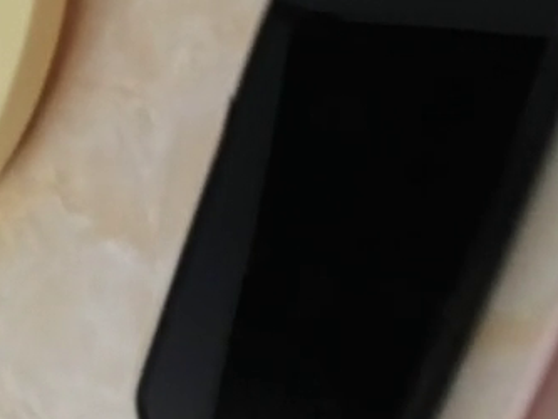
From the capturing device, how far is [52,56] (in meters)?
0.250

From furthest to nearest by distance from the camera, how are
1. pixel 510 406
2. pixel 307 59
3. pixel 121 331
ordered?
1. pixel 121 331
2. pixel 307 59
3. pixel 510 406

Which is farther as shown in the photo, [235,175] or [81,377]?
[81,377]

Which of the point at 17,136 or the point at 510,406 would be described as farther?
the point at 17,136

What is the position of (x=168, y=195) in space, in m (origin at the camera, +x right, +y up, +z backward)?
(-0.030, 0.004, -0.233)

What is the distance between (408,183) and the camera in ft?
0.578

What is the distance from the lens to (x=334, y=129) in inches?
7.39

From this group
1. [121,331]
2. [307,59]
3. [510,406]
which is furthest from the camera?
[121,331]

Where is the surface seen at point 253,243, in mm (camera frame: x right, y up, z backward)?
(-6, -8, -200)

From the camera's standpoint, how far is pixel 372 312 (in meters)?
0.180

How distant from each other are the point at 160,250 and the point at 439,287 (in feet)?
0.298

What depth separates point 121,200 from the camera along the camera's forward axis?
0.803 ft

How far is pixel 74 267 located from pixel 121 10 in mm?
79

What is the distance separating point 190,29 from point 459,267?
0.352 feet

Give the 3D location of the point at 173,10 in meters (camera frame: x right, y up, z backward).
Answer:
(-0.030, 0.056, -0.237)

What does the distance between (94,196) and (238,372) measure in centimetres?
8.0

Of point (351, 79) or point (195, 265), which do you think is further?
point (195, 265)

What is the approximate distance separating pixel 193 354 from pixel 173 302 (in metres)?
0.014

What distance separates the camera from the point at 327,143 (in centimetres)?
18.9

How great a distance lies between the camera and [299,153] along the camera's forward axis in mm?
193

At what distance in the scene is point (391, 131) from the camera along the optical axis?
7.05 inches

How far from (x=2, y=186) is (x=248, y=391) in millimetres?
130

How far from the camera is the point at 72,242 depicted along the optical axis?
257 mm
